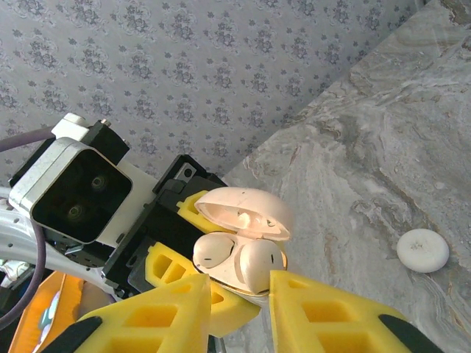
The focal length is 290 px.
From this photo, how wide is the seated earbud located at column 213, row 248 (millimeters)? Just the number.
16

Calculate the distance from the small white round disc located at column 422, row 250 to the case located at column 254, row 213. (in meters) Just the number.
0.278

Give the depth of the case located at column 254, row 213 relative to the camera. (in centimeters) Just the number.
12.1

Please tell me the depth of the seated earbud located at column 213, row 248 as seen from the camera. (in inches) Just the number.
4.9

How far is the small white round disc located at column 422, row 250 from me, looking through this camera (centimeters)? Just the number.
30.9

